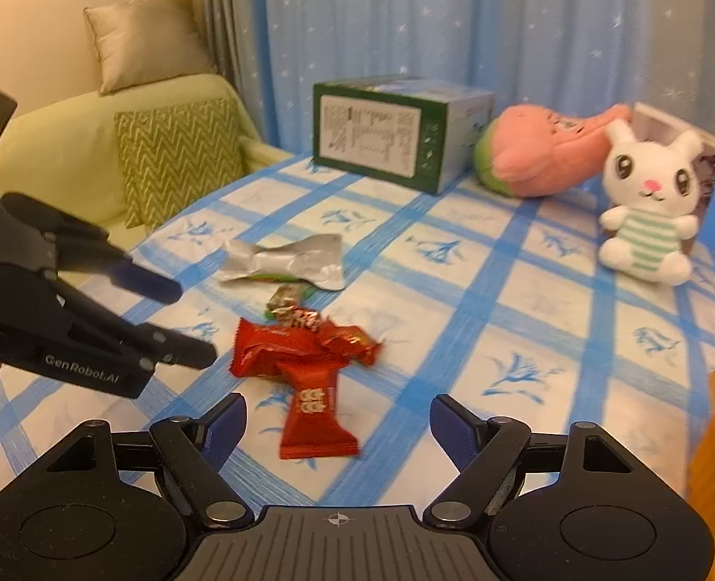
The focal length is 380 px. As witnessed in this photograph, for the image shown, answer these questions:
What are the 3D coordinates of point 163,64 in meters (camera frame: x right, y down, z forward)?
(-0.644, -0.781, 1.029)

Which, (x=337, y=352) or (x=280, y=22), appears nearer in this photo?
(x=337, y=352)

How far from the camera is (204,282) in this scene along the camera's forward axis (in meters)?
0.334

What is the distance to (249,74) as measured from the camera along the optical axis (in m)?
1.191

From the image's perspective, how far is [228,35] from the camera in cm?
113.1

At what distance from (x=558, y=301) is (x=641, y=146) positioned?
216 mm

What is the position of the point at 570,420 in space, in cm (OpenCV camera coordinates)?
(14.8, 8.8, 22.7)

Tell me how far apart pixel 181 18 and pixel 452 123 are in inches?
50.24

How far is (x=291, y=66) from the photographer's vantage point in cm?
109.0

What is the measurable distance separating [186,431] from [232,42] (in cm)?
147.5

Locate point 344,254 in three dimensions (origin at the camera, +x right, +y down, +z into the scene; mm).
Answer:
(-12, -34, 368)

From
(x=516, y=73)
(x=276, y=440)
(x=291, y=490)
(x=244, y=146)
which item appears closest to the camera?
(x=291, y=490)

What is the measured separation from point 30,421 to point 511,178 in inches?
21.36

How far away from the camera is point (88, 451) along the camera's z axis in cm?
6.5

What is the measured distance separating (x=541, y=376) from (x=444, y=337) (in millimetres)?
81

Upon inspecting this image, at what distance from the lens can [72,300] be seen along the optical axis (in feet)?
0.438

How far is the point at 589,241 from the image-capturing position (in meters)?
0.418

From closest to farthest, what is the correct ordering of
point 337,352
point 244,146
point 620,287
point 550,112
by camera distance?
point 337,352
point 620,287
point 550,112
point 244,146

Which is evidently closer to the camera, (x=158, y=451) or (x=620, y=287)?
(x=158, y=451)

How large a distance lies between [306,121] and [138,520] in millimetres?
1278

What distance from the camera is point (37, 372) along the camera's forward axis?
0.346 feet

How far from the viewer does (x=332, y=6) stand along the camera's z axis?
866 millimetres

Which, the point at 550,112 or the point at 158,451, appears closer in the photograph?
the point at 158,451
